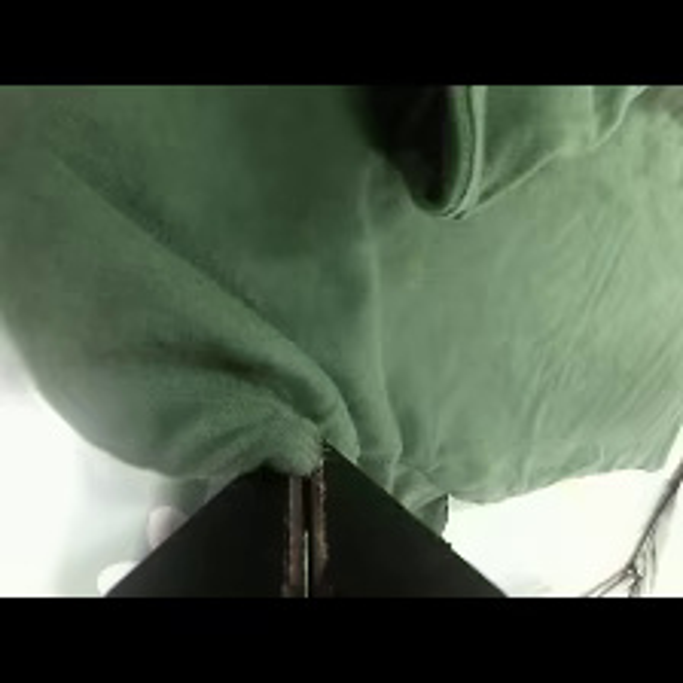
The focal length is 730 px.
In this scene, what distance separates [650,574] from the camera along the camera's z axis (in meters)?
0.802

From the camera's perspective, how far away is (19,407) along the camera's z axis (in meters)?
0.156
